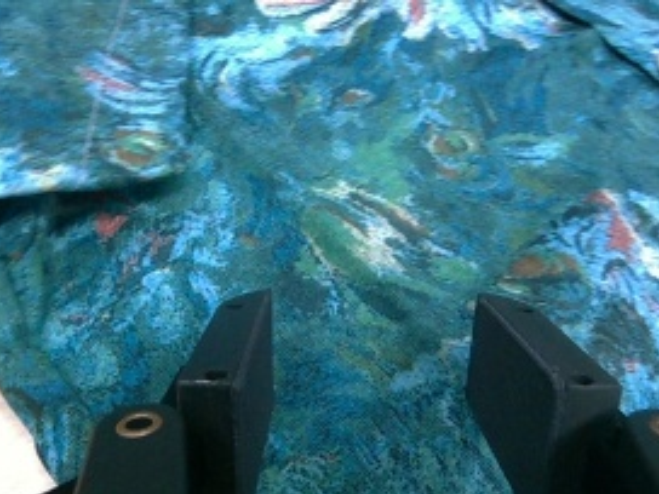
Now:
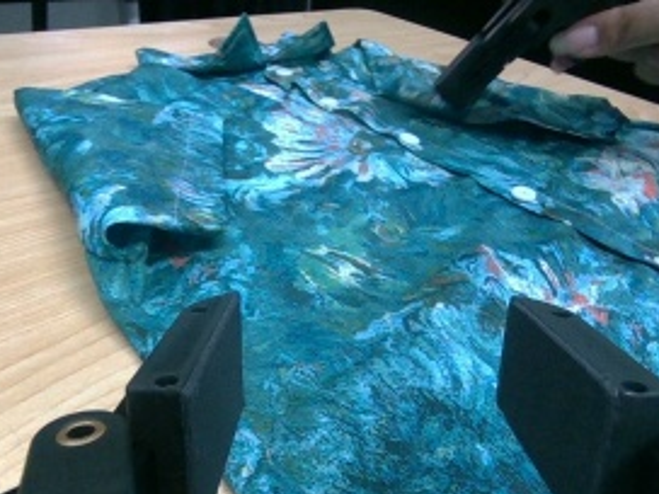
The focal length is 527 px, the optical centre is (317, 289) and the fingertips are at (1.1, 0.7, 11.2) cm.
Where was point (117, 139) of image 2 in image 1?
out of view
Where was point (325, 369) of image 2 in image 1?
[342, 461]
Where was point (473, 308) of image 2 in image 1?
[582, 331]
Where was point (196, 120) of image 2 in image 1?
out of view
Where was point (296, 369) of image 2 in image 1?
[294, 467]
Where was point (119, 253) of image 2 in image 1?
out of view
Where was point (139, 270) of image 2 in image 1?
[28, 269]
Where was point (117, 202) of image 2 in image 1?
out of view
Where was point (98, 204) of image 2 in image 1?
out of view
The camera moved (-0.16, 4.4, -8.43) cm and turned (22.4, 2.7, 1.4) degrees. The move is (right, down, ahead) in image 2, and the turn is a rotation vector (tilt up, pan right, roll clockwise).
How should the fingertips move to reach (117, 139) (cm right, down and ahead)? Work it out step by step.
In image 1: out of view, so can't triangulate
Estimated depth ≈ 23.9 cm
Right of the camera = (x - centre x) * depth / focal length = (117 - 317) * 23.9 / 527 = -9.1 cm
Down from the camera = (y - centre y) * depth / focal length = (139 - 289) * 23.9 / 527 = -6.8 cm
From the fingertips = (right, down, depth) - fingertips = (-9.1, -6.8, 23.9) - (1.1, 0.7, 11.2) = (-10.2, -7.5, 12.7) cm
Would the fingertips close on that exact spot? no
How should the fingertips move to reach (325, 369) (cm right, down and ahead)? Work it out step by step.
In image 1: (342, 461)
Lens distortion: small
Corrected for the turn = (342, 461) rotated by (-22.4, -2.7, -1.4) degrees = (328, 738)
Disparity in y = 738 - 369 = 369 px
Pixels from centre = 738 - 289 = 449 px
Depth = (focal length * move down - pixels from centre * move ahead) / disparity = (527 * 4.4 - 449 * (-8.43)) / 369 = (2318.8 - (-3785.07)) / 369 = 6103.87 / 369 = 16.5 cm
Right of the camera = (x - centre x) * depth / focal length = (325 - 317) * 16.5 / 527 = 0.3 cm
Down from the camera = (y - centre y) * depth / focal length = (369 - 289) * 16.5 / 527 = 2.5 cm
From the fingertips = (right, down, depth) - fingertips = (0.3, 2.5, 16.5) - (1.1, 0.7, 11.2) = (-0.8, 1.8, 5.3) cm
Would the fingertips close on that exact spot? no
